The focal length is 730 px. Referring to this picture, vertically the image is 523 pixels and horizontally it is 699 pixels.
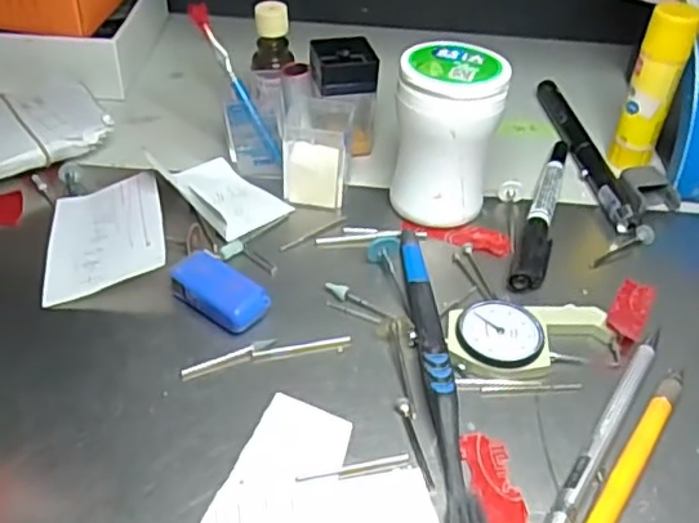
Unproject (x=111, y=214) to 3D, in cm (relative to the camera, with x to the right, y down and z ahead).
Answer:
(-12.0, -2.4, 36.9)

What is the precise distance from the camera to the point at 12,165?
15.22 inches

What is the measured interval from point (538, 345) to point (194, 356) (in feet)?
0.482

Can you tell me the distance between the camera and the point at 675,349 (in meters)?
0.326

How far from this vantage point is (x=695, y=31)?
382 millimetres

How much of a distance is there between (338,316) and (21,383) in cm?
13.5

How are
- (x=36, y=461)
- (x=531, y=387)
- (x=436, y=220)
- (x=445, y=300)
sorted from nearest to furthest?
(x=36, y=461) → (x=531, y=387) → (x=445, y=300) → (x=436, y=220)

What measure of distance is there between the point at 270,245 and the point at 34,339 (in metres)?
0.117

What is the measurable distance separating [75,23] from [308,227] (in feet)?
0.639

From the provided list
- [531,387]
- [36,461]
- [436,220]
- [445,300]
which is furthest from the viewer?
[436,220]

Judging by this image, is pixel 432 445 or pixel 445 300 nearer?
pixel 432 445

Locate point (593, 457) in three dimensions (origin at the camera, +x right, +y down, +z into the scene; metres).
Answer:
(0.091, 0.073, 0.274)

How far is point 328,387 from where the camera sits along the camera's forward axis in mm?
304

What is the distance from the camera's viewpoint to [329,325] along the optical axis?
330mm

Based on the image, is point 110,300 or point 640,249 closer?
point 110,300

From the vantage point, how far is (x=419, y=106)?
340 millimetres

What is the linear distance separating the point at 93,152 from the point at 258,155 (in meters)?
0.096

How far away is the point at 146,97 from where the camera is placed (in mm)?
476

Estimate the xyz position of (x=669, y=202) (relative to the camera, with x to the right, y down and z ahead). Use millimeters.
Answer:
(177, -32, 406)

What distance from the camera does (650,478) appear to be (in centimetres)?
27.8

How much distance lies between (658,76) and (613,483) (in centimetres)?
23.0

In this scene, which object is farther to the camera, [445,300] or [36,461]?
[445,300]

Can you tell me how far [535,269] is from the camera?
1.134 ft
